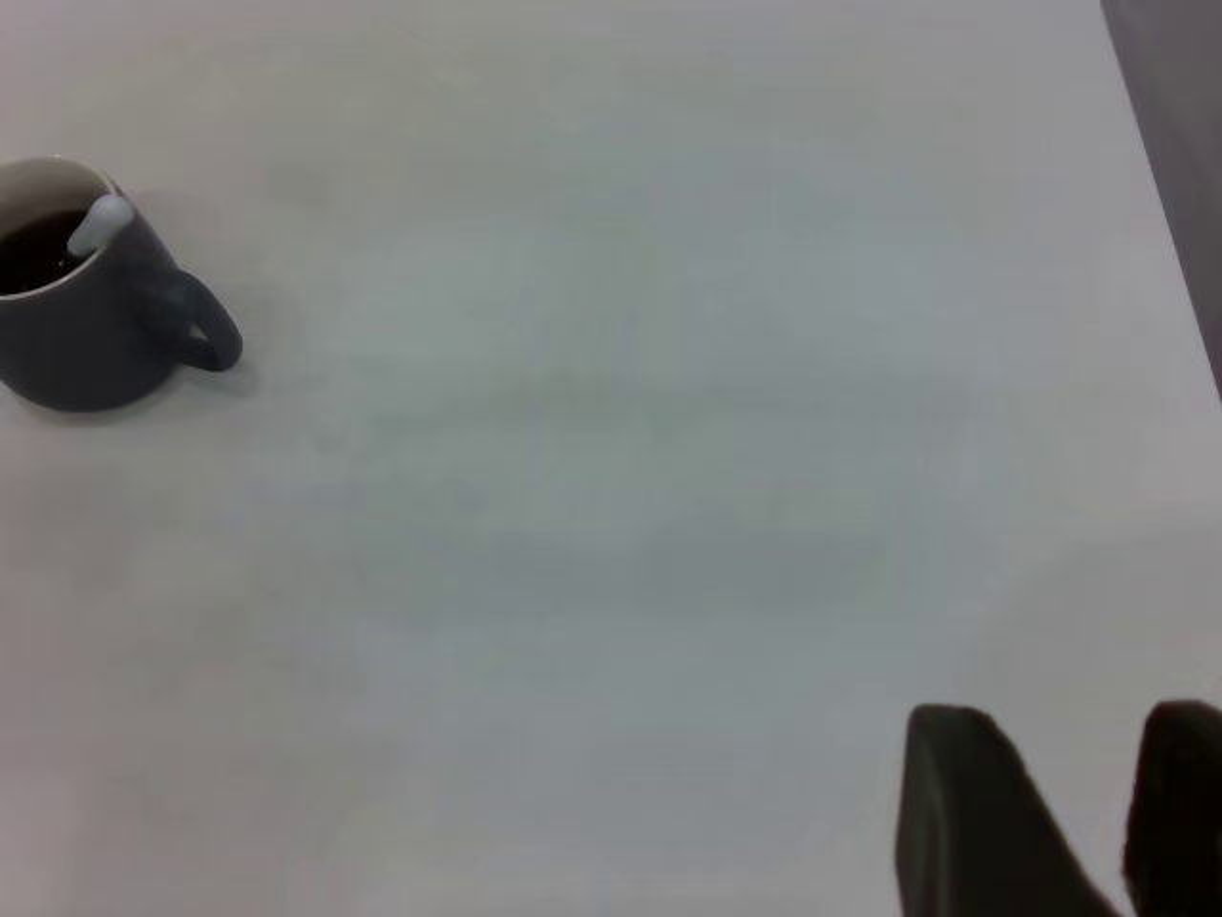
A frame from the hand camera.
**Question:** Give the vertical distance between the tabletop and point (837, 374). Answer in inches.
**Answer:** It's 0.0 inches up.

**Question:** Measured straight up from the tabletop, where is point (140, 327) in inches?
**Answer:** It's 1.3 inches up.

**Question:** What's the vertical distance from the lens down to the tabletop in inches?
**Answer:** It's 18.6 inches up.

